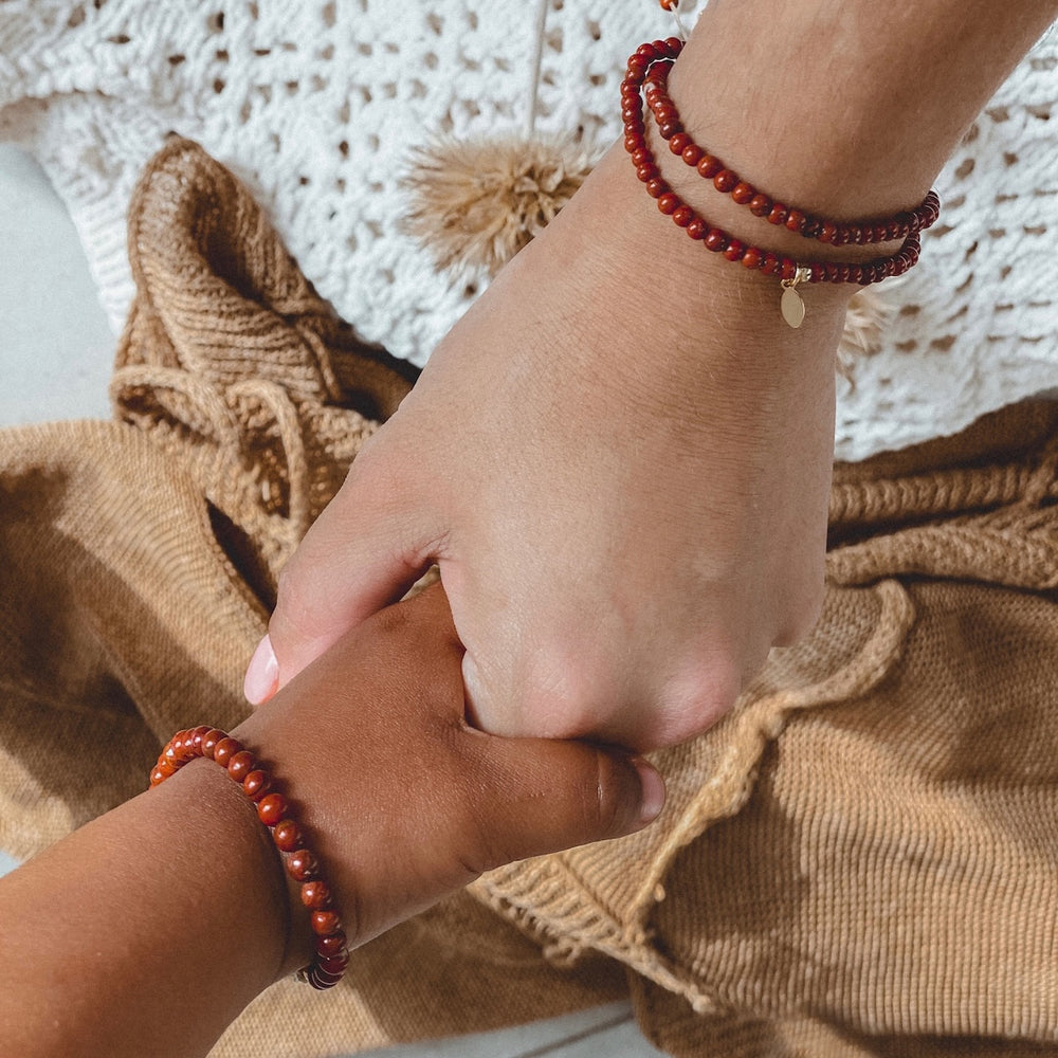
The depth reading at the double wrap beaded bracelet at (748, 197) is 11.0 in.
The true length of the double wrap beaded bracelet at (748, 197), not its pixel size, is 2.4 in.
